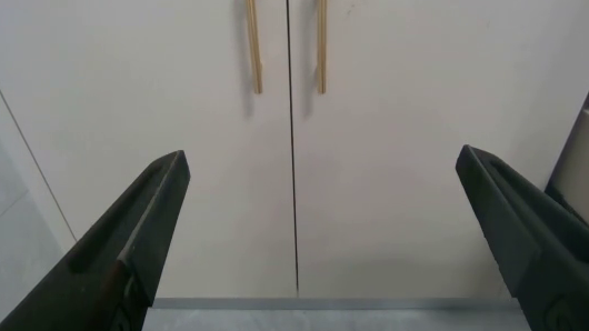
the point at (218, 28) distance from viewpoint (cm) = 42.4
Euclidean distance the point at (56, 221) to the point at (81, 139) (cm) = 18.8
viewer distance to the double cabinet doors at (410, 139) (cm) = 49.8
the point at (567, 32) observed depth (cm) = 41.8
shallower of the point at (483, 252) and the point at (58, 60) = point at (58, 60)
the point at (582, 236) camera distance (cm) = 8.3
